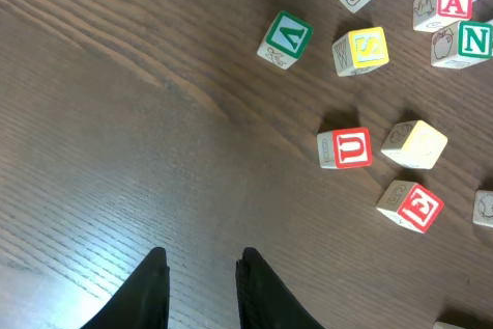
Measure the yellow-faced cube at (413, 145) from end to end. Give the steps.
Actual size ≈ 4.0 cm
Endpoints: (401, 165), (427, 124)
Size in pixels = √((427 - 401)² + (165 - 124)²) = 49 px
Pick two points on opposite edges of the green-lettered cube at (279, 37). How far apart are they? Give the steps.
Actual size ≈ 3.2 cm
Endpoints: (267, 31), (303, 50)
Size in pixels = √((303 - 267)² + (50 - 31)²) = 41 px
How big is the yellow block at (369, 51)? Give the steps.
Actual size ≈ 2.9 cm
Endpoints: (365, 30), (372, 65)
Size in pixels = √((372 - 365)² + (65 - 30)²) = 36 px
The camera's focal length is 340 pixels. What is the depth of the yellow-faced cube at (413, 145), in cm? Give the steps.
Depth = focal length · actual size / size in pixels = 340 · 4.0 / 49 = 27.8 cm
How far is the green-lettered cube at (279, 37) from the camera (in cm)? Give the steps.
Depth = focal length · actual size / size in pixels = 340 · 3.2 / 41 = 26.5 cm
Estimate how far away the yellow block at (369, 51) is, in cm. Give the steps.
Depth = focal length · actual size / size in pixels = 340 · 2.9 / 36 = 27.4 cm
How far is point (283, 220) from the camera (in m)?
0.288
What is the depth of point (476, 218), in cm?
29.3
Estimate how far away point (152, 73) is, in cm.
28.7
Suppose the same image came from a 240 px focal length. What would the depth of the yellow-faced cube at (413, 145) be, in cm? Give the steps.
Depth = focal length · actual size / size in pixels = 240 · 4.0 / 49 = 19.6 cm
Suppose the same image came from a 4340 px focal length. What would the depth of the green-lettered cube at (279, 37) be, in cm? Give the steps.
Depth = focal length · actual size / size in pixels = 4340 · 3.2 / 41 = 338.7 cm
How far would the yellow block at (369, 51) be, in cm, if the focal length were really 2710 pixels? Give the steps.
Depth = focal length · actual size / size in pixels = 2710 · 2.9 / 36 = 218.3 cm
